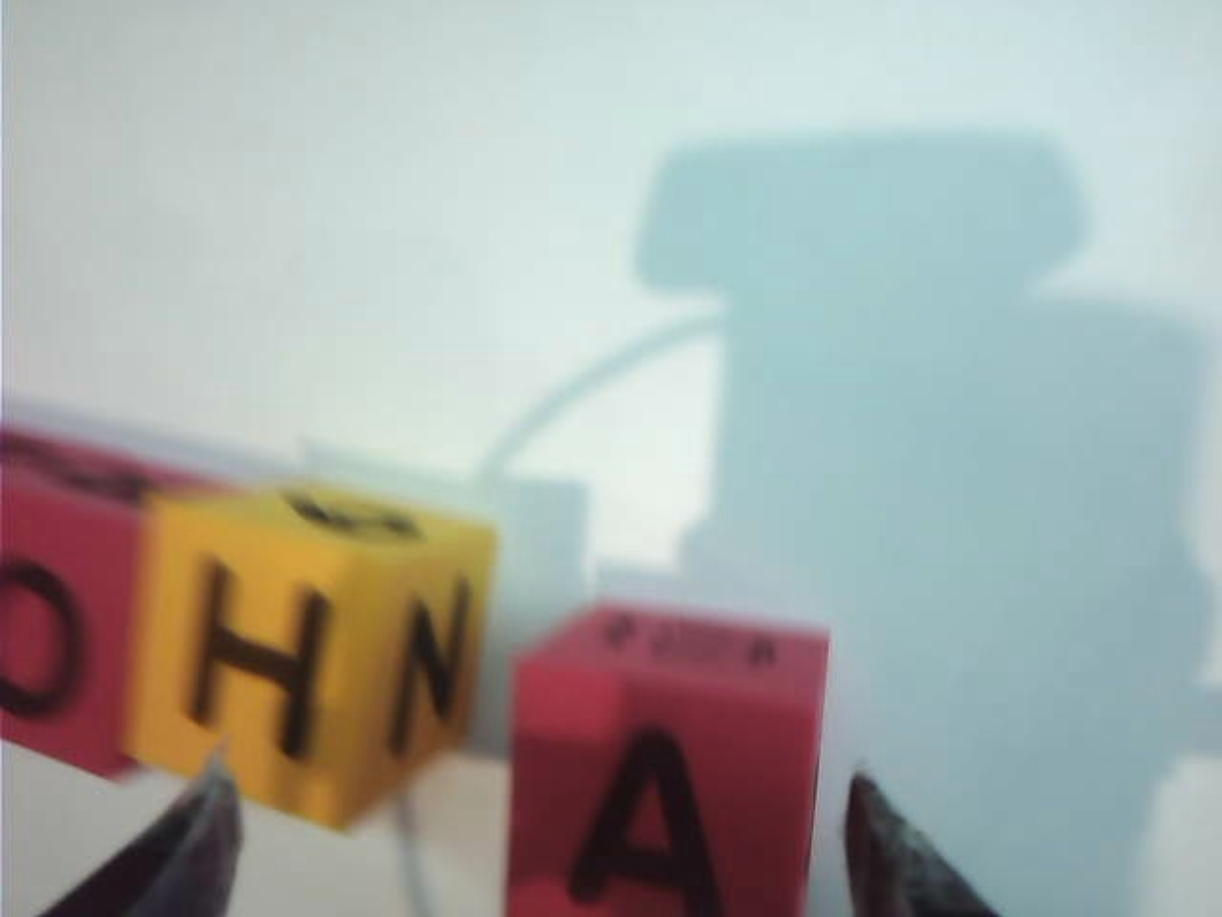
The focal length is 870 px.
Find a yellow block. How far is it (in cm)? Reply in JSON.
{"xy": [312, 616], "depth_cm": 15.0}
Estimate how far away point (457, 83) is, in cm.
18.9
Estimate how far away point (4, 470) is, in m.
0.170
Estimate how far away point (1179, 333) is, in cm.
15.7
